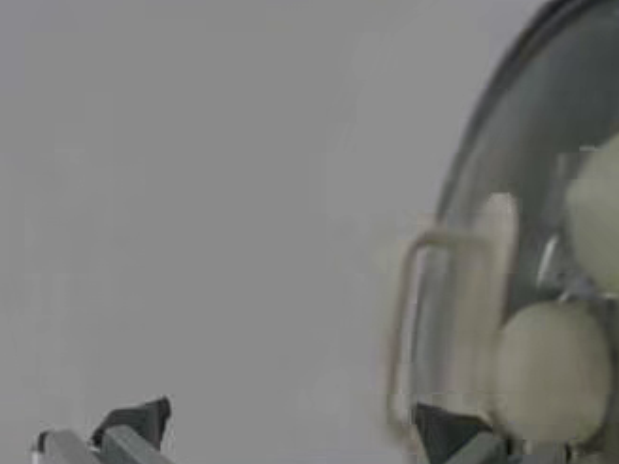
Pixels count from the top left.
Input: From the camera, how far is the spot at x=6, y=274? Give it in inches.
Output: 19.2 in.
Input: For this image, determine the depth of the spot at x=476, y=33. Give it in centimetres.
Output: 54.2 cm.
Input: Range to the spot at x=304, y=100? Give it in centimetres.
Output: 51.9 cm.
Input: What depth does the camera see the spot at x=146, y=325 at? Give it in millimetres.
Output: 508 mm.
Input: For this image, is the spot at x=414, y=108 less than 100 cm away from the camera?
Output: Yep.
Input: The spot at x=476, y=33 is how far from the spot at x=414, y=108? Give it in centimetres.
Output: 8.3 cm.
